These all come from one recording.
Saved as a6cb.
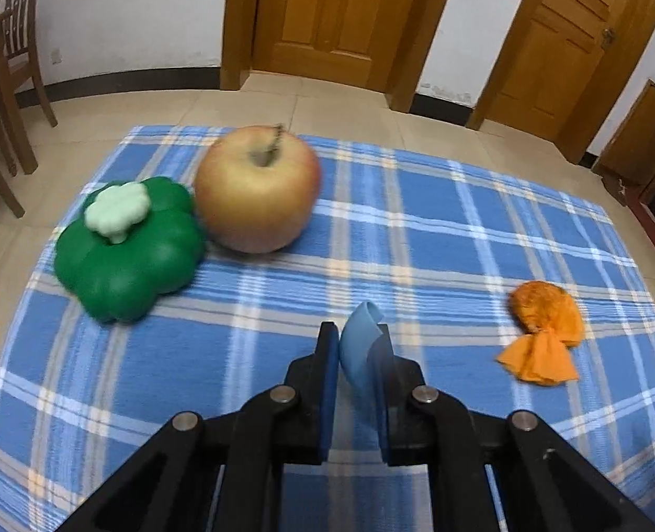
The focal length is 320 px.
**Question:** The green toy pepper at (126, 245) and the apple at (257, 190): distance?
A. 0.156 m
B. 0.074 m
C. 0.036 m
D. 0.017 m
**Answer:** B

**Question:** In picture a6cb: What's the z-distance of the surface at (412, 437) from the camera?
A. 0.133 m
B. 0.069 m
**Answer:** B

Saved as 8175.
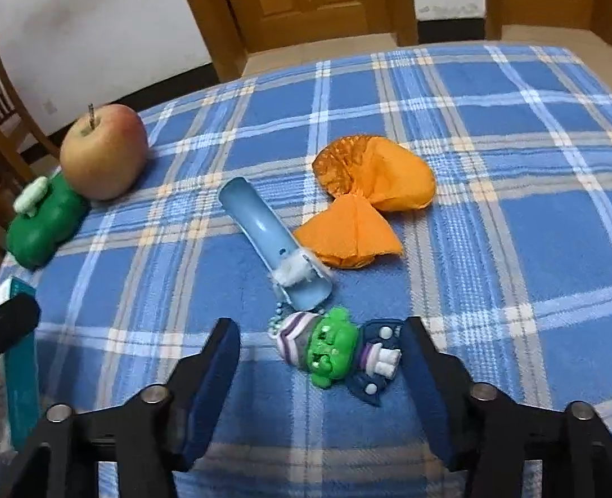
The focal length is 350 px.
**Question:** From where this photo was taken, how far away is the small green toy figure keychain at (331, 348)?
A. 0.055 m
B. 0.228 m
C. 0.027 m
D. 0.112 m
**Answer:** D

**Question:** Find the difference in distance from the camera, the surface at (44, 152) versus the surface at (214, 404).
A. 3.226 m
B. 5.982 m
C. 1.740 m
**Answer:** C

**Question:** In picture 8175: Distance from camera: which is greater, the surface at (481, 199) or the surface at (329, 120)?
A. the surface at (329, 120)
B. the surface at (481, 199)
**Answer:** A

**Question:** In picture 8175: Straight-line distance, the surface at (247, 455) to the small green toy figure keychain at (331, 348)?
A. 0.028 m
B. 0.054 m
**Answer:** B

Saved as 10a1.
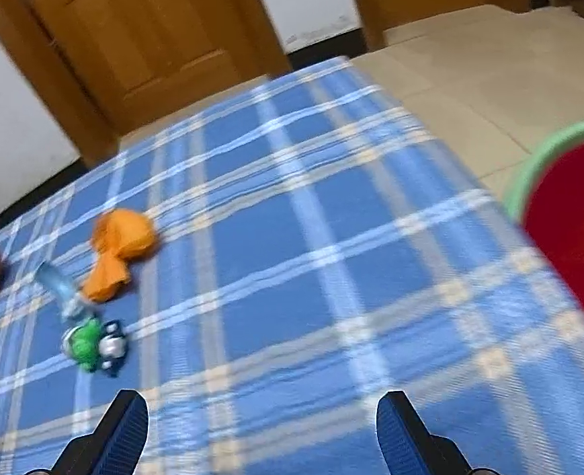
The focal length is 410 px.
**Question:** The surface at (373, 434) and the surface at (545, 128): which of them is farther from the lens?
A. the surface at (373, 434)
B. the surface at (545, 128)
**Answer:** B

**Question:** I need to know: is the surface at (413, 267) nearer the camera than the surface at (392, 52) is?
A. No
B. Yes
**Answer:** B

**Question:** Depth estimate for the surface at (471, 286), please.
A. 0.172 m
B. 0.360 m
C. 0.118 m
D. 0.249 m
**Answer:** A

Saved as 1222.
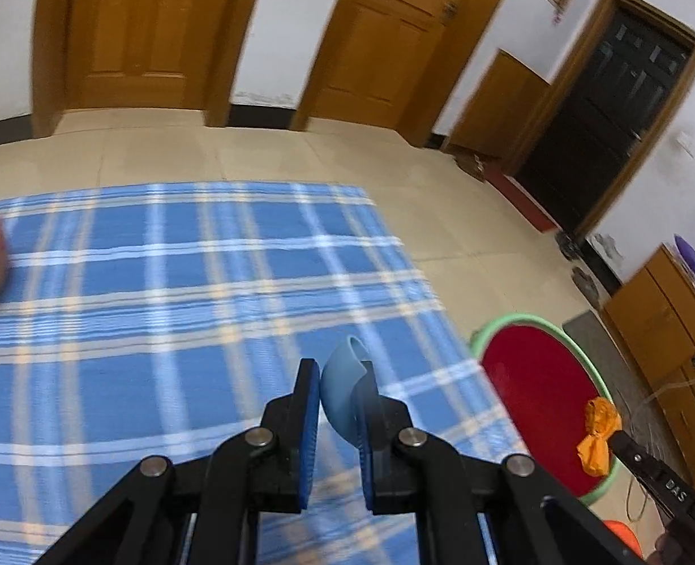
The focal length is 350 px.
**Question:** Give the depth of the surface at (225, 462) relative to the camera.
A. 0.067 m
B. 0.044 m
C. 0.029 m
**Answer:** A

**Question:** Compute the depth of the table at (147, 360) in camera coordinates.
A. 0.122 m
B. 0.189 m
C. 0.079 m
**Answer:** B

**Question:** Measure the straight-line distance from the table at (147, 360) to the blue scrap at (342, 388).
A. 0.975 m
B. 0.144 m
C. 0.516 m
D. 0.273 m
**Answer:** B

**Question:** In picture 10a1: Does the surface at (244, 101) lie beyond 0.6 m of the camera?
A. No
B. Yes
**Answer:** A

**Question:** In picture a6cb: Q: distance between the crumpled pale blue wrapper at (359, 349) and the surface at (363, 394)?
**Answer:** 0.019 m

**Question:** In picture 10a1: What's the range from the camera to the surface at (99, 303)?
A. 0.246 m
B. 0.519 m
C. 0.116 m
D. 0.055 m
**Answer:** A

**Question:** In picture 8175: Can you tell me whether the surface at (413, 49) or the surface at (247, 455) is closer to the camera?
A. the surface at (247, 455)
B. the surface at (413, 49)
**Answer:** A

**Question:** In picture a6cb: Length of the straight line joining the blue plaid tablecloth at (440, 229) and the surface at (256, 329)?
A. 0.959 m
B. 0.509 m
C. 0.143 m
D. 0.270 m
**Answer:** C

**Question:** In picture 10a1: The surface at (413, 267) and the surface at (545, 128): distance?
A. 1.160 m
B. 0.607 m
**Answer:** A

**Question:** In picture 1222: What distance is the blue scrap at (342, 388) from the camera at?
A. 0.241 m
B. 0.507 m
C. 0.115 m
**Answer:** C

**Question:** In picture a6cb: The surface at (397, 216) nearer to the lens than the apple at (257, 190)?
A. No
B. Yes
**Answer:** A

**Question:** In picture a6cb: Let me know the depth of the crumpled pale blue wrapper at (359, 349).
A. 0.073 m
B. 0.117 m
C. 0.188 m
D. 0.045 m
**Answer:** B

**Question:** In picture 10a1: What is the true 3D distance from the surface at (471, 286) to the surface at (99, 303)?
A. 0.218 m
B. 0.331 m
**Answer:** A

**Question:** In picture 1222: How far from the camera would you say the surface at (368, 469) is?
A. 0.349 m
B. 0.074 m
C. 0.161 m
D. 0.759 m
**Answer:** B

